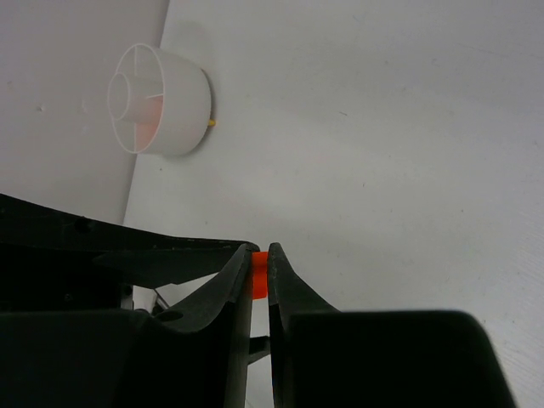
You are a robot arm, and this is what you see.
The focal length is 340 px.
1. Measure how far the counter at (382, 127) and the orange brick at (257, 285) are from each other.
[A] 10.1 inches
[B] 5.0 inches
[A]
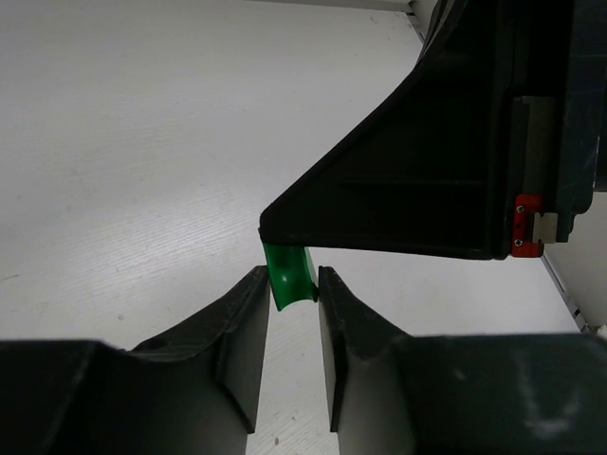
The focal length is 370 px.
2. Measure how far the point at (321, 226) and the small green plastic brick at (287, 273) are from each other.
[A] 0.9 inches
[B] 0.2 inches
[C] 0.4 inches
[A]
